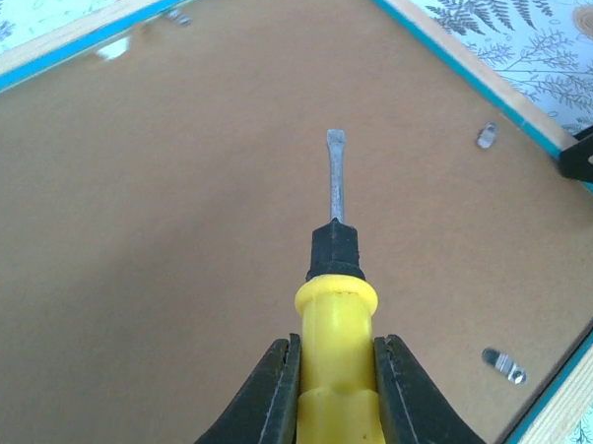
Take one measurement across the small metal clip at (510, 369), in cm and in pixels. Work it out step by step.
Physical span: about 2.4 cm
Opposite edges: (484, 349), (525, 380)
Span in pixels = sqrt((525 - 484)^2 + (380 - 349)^2) = 51 px
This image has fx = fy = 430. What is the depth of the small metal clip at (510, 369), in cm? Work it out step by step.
Distance from the camera = focal length * physical span / span in pixels = 430 * 2.4 / 51 = 20.2 cm
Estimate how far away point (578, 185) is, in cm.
25.6
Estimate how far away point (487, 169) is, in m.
0.25
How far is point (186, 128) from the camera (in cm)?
24.9
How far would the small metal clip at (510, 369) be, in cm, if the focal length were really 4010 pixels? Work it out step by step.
Distance from the camera = focal length * physical span / span in pixels = 4010 * 2.4 / 51 = 188.7 cm
